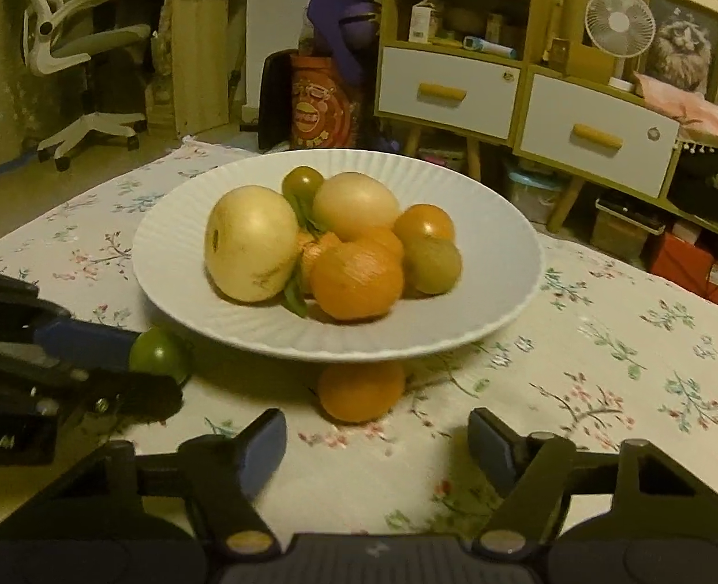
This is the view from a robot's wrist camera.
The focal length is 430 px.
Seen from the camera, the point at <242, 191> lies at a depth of 18.1cm.
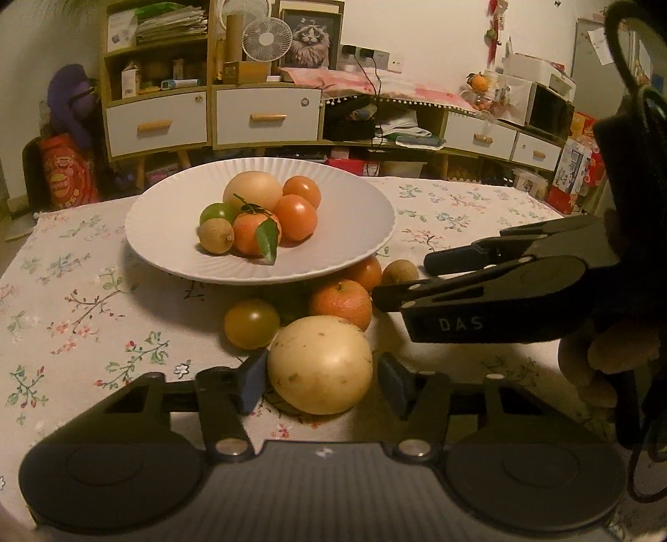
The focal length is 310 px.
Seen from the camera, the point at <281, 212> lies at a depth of 23.9cm.
